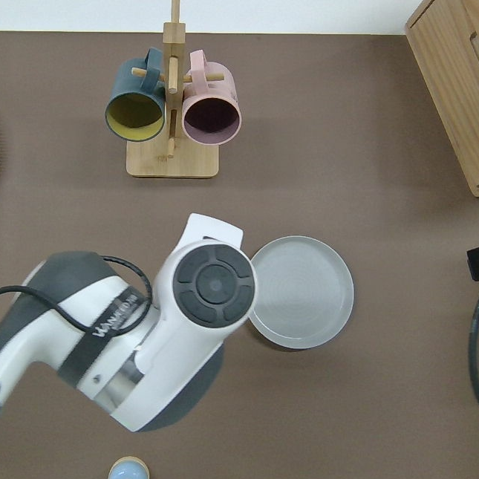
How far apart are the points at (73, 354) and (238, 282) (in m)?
0.148
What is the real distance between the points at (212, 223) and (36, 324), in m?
0.229
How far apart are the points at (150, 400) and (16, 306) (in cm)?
13.3
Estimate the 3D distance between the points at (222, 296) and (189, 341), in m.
0.043
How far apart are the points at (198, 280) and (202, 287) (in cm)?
0.6
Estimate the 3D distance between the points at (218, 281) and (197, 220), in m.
0.171
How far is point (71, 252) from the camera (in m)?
0.454
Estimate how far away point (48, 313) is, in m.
0.418
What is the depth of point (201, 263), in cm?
40.9
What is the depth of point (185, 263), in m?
0.408
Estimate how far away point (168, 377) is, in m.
0.415
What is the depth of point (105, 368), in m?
0.419
